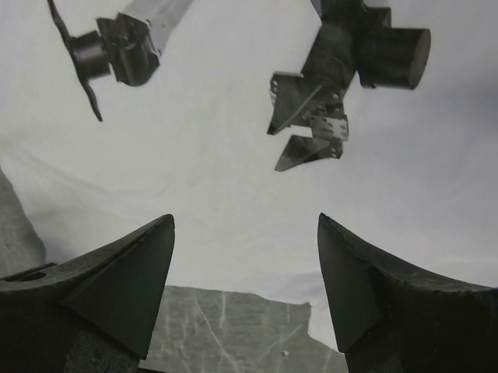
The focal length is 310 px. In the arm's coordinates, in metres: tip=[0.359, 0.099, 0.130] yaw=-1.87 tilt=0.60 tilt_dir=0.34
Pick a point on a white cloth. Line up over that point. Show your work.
White cloth: at (182, 148)
Spot straight below the gripper: (304, 156)
Error right in the picture ≈ -0.115 m
Error up in the picture ≈ -0.005 m (measured in the arm's xy plane; from this camera angle, the point appears above the landing spot)
Picture right, in the arm's axes = (cos(yaw), sin(yaw)) = (cos(-1.87), sin(-1.87)) = (-0.295, -0.956)
Picture up, in the arm's axes = (-sin(yaw), cos(yaw)) = (0.956, -0.295)
Move = error right * picture right + error up * picture up = -0.115 * (-0.295, -0.956) + (-0.005) * (0.956, -0.295) = (0.029, 0.111) m
New position = tip + move = (0.359, 0.099) + (0.029, 0.111) = (0.388, 0.210) m
Length of the move = sqrt(0.029^2 + 0.111^2) = 0.115 m
Lined up to begin with (within 0.02 m)? 0.115 >= 0.02, so no
